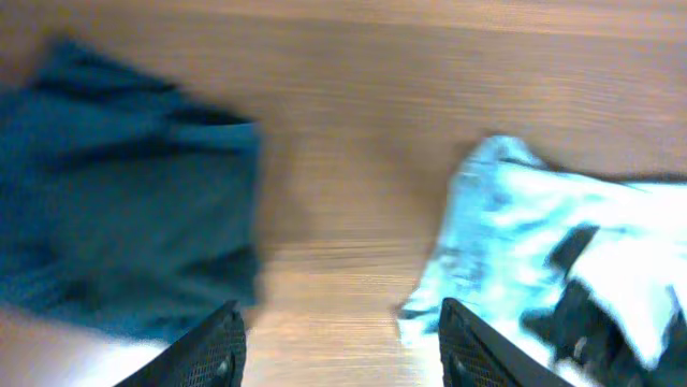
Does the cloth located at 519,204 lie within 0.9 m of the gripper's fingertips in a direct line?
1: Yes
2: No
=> 1
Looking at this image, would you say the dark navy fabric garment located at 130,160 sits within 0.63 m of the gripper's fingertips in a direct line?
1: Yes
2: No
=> 1
